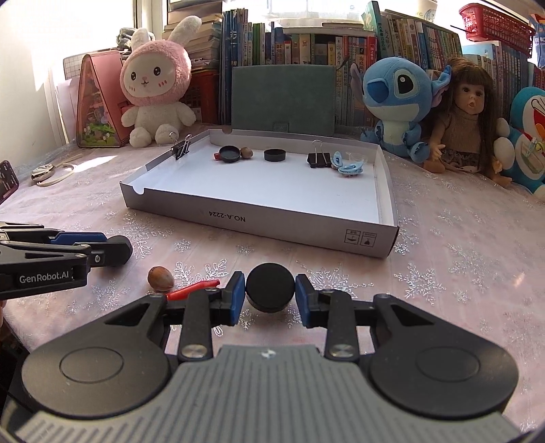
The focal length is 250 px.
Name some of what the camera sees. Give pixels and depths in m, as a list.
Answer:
- brown nut [159, 278]: 0.178 m

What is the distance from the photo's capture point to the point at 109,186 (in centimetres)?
33.7

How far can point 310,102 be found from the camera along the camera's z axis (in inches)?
18.31

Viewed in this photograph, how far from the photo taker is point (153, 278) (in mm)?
178

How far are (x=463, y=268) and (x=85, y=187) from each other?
528 millimetres

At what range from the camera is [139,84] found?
422 mm

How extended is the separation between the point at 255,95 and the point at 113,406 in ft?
1.76

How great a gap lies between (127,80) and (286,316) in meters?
0.54

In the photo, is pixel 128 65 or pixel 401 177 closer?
pixel 401 177

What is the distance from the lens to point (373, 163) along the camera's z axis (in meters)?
0.38

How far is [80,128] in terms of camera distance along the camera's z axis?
0.51 m

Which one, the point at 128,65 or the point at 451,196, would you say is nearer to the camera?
the point at 451,196

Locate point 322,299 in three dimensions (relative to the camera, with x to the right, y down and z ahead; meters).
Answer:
(0.021, 0.033, 0.099)

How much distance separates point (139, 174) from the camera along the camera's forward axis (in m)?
0.30

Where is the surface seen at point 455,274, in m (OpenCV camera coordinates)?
(0.176, 0.054, 0.188)

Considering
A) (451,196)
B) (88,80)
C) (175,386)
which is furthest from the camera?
(88,80)

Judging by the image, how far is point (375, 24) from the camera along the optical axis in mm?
404

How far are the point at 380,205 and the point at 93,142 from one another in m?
0.66
